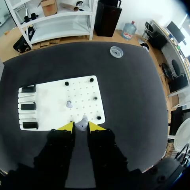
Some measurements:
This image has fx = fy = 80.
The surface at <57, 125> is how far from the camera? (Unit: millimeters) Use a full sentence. The camera is separated from the surface at <57, 125> by 223 mm.
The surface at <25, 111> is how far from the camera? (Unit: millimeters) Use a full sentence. The camera is separated from the surface at <25, 111> by 209 mm.
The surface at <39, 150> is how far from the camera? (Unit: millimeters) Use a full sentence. The camera is separated from the surface at <39, 150> by 188 mm.
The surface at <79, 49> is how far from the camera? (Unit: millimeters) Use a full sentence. The camera is separated from the surface at <79, 49> by 308 mm.
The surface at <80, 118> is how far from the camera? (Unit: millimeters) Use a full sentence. The camera is separated from the surface at <80, 118> by 242 mm.
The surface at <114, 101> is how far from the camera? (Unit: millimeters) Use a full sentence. The camera is separated from the surface at <114, 101> by 278 mm.
